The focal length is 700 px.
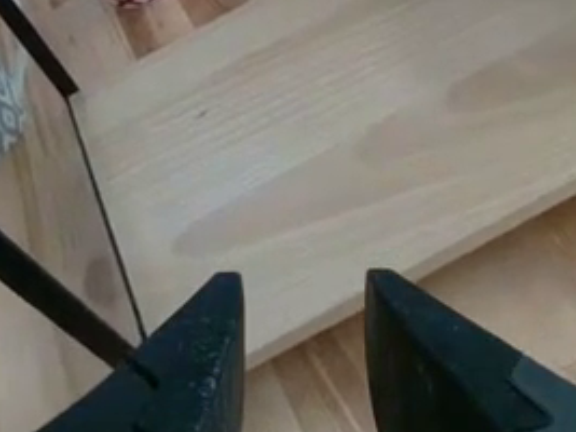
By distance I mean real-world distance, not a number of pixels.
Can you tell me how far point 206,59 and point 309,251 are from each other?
0.466ft

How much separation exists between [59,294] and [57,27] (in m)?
0.36

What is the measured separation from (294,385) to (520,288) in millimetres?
106

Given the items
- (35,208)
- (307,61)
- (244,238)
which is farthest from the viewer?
(35,208)

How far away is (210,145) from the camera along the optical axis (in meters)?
0.34

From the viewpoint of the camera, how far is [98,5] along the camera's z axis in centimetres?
51.2

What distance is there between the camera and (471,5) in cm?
34.9

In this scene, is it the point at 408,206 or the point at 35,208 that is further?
the point at 35,208

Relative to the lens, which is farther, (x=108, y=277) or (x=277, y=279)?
(x=108, y=277)

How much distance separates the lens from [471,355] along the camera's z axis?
0.08 metres

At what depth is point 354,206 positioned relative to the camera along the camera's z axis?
0.30 m

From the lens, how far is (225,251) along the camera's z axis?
303 mm

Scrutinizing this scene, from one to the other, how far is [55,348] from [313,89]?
183 mm

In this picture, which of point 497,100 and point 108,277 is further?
point 108,277

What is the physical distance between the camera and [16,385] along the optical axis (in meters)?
0.34

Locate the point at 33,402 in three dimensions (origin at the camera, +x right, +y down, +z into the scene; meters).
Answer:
(-0.124, 0.090, 0.336)

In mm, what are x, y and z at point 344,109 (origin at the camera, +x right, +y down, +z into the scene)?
(26, -51, 332)

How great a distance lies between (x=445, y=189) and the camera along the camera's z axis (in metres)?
0.29

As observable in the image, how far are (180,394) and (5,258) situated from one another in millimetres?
136

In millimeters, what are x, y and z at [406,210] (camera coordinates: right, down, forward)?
(48, -3, 292)

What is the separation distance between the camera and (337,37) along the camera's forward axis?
361mm

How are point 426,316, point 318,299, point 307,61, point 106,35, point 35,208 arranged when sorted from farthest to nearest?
point 106,35
point 35,208
point 307,61
point 318,299
point 426,316

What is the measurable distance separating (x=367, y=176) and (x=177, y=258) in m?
0.09
